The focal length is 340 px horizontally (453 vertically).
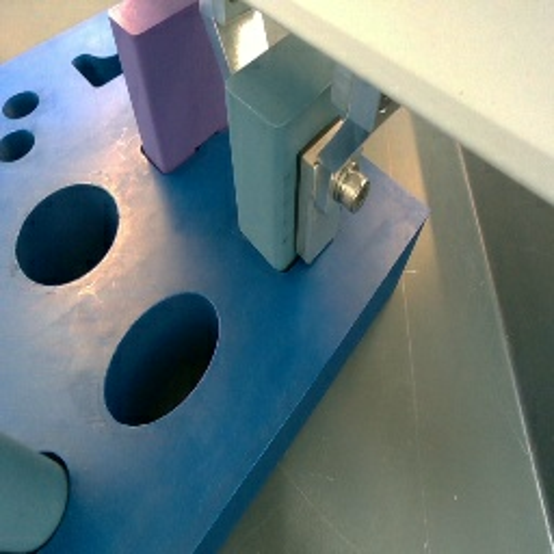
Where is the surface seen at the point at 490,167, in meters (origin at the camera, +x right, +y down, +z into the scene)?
(0.145, -0.054, 0.221)

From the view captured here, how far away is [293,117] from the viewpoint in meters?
0.112

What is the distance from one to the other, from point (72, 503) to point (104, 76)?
0.689 feet

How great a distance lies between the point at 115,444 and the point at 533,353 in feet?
0.647

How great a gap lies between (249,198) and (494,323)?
151 mm

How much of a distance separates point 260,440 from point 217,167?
110mm

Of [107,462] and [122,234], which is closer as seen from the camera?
[107,462]

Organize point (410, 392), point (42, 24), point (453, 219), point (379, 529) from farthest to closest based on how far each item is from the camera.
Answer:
1. point (42, 24)
2. point (453, 219)
3. point (410, 392)
4. point (379, 529)

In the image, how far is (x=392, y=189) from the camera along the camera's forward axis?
17.8 centimetres

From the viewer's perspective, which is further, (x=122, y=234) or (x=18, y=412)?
(x=122, y=234)

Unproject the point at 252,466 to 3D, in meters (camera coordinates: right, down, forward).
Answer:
(-0.007, 0.050, 0.118)

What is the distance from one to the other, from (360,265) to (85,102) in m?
0.180

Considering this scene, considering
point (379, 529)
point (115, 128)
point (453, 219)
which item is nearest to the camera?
point (379, 529)

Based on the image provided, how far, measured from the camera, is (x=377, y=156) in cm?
24.5

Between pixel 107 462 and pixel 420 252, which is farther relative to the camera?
pixel 420 252

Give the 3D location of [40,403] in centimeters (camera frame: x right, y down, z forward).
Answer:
(-8.8, 3.6, 12.7)

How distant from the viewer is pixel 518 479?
0.156 m

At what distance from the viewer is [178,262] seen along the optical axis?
156mm

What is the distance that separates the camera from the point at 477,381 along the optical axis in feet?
0.575

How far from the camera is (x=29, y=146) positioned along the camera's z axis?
0.197 m

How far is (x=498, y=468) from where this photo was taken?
6.22 inches

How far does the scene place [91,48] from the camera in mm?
231

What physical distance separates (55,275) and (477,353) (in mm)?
237
